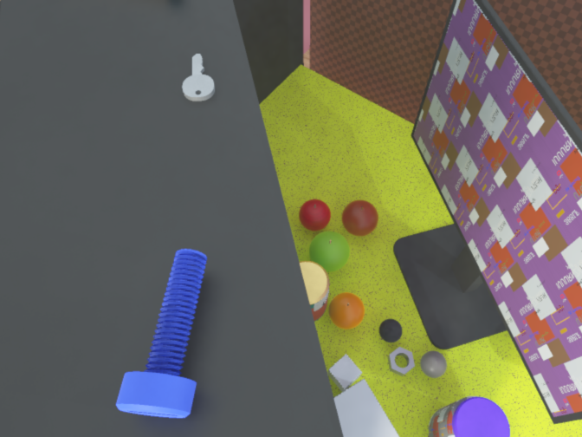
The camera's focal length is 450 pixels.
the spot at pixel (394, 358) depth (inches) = 29.1
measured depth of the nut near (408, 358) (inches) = 29.2
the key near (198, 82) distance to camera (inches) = 12.1
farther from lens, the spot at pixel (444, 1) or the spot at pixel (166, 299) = spot at pixel (444, 1)
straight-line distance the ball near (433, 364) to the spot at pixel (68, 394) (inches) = 24.2
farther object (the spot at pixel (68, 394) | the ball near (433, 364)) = ball near (433, 364)
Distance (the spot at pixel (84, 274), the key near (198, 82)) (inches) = 5.6
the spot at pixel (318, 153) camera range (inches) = 38.2
